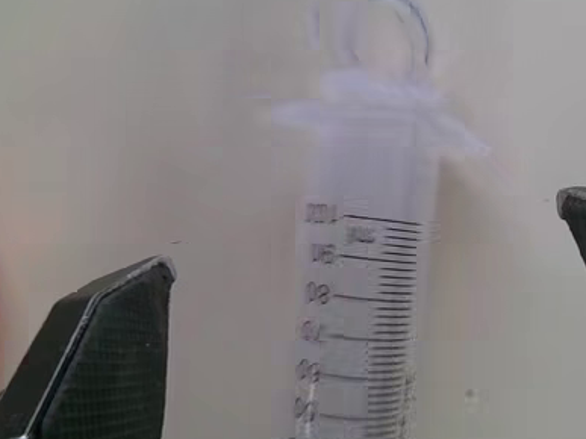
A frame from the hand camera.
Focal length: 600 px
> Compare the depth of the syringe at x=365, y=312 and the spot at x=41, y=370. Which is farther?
syringe at x=365, y=312
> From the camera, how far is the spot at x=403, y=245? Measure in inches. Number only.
5.0
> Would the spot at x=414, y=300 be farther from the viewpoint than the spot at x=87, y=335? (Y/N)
Y
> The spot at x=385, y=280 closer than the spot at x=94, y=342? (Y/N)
N
